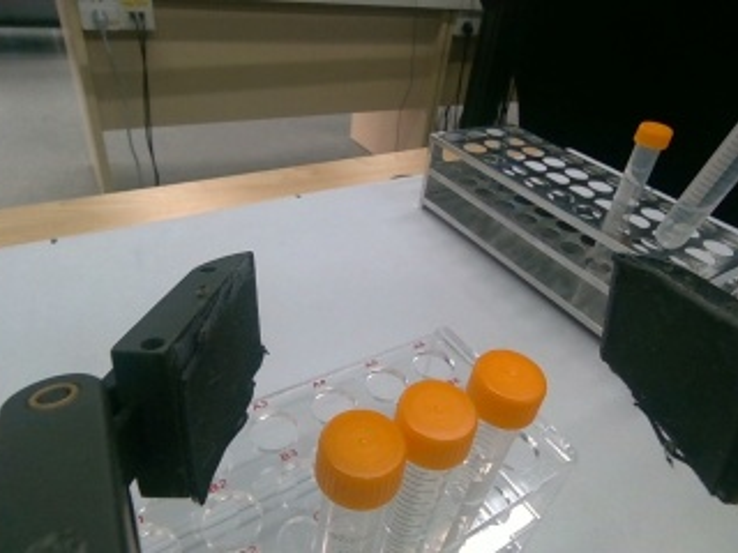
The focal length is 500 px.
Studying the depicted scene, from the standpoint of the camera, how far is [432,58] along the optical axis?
5.828ft

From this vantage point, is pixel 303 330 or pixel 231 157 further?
pixel 231 157

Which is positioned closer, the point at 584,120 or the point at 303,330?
the point at 303,330

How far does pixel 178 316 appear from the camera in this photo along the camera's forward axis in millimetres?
73

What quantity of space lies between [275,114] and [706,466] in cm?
169.9

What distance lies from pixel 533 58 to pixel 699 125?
0.574m

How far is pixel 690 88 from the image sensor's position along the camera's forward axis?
1034 mm

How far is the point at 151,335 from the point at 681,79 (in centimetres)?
127.7

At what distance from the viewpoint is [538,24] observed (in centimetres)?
141.1

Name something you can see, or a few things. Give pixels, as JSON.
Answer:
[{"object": "clear plastic rack", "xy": [400, 369]}]

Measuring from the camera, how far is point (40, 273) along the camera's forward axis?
34.1 centimetres

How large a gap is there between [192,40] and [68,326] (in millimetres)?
1350

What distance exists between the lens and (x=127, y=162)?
5.444ft

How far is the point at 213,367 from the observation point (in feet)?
0.250

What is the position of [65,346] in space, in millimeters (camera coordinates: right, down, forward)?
(-175, 41, 291)

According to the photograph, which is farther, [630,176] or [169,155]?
[169,155]

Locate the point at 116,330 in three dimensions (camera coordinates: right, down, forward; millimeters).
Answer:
(-153, 33, 305)

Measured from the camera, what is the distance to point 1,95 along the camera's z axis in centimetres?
259.2
